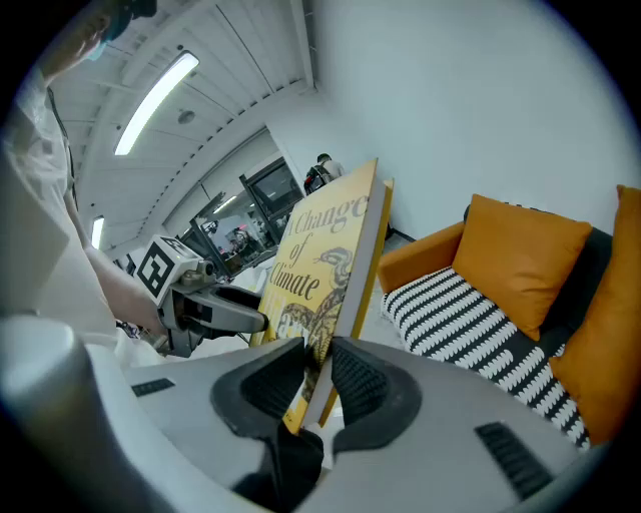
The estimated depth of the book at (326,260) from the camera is 0.124 m.
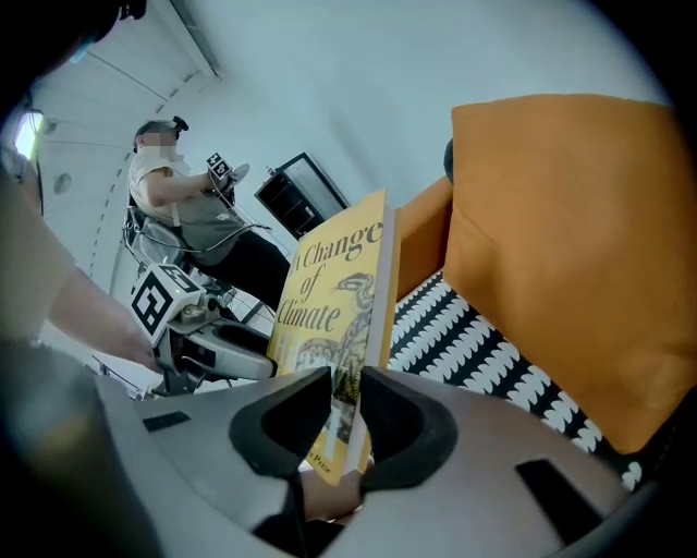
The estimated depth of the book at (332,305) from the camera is 0.127 m.
